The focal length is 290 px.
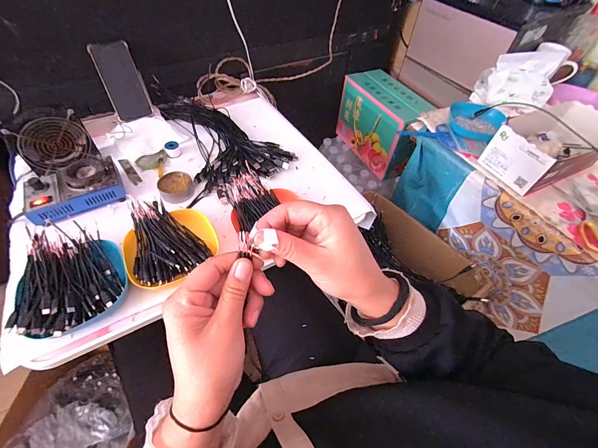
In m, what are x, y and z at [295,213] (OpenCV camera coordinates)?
(-0.003, -0.009, 0.243)

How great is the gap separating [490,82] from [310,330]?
75.1 centimetres

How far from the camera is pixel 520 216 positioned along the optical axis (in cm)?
56.7

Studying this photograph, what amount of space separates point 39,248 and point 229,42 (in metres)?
0.636

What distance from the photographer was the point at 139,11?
655 millimetres

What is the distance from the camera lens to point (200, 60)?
75.2 cm

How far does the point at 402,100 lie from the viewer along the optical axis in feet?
2.987

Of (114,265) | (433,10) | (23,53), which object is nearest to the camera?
(114,265)

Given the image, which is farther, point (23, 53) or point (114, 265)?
point (23, 53)

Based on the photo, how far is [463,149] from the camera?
25.72 inches

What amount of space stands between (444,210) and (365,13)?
64.6 cm

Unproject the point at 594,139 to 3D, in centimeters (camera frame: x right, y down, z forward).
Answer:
(62.7, -18.0, 60.8)

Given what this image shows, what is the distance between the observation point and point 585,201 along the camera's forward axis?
0.570 metres

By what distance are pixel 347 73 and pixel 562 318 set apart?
2.990ft

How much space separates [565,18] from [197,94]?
3.212 ft

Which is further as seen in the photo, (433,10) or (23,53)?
(433,10)

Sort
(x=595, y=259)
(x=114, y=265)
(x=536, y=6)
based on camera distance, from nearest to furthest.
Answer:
(x=114, y=265)
(x=595, y=259)
(x=536, y=6)

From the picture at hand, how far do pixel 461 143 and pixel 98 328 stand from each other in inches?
30.99

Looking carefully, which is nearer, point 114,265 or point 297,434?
point 297,434

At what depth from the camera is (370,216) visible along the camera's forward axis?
59.5 cm

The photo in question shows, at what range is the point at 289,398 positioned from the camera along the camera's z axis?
33.5 centimetres

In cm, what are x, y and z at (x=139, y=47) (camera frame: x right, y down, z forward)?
(-38.1, -42.1, 68.2)

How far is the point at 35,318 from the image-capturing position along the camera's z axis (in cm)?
36.3
